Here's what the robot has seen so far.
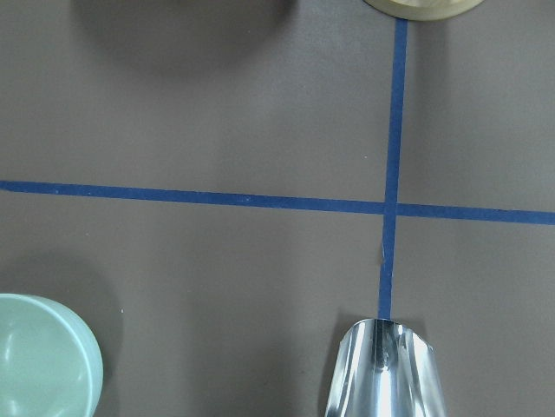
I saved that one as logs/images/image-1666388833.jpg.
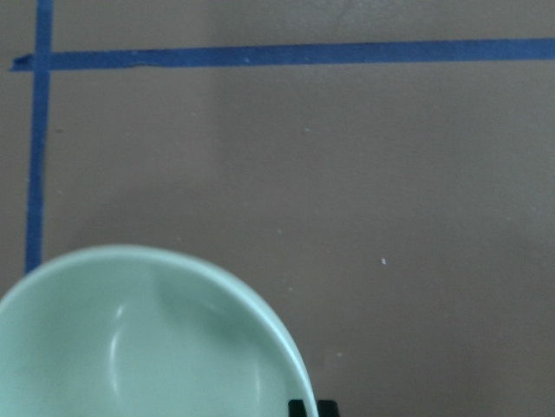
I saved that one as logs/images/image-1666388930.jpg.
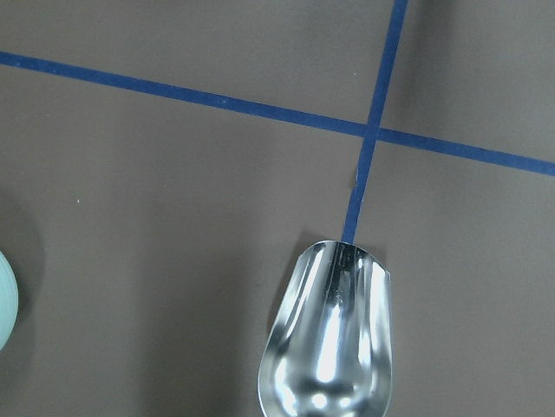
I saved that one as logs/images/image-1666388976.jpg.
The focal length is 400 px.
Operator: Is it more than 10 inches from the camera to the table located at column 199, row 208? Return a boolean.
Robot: true
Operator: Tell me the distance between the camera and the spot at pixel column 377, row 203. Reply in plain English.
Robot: 12.5 inches.
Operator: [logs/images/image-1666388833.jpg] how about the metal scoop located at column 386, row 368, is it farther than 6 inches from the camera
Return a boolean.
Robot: true
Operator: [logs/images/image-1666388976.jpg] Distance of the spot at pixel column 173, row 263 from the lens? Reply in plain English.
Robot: About 12.9 inches from the camera.
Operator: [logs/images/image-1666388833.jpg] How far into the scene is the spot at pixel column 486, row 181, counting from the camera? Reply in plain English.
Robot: That's 12.7 inches.
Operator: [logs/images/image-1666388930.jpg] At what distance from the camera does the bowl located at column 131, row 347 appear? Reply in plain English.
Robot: Looks like 7.6 inches.
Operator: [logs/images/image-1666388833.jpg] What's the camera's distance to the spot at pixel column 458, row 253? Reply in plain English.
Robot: 12.7 inches.
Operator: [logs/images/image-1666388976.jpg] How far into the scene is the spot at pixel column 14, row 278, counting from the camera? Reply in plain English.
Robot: That's 12.5 inches.
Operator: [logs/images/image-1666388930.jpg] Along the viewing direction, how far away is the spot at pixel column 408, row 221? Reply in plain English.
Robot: Its depth is about 7.5 inches.
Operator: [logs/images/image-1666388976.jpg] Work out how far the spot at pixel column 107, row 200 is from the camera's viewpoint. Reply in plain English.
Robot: Roughly 12.8 inches from the viewpoint.
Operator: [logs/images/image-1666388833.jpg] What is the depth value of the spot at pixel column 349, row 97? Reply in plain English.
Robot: About 13.2 inches.
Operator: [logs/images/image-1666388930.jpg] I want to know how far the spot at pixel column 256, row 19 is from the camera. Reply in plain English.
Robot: That's 8.0 inches.
